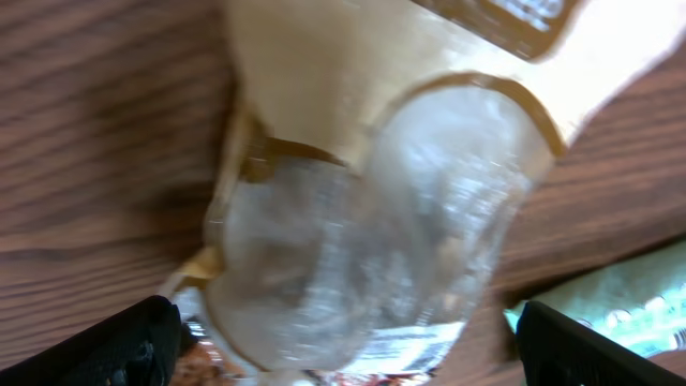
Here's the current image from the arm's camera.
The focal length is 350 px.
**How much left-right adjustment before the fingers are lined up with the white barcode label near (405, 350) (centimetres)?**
2.5 centimetres to the right.

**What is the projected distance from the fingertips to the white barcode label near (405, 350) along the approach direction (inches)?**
Close to 1.0 inches.

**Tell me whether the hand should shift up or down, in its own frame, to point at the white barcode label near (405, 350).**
Move down.

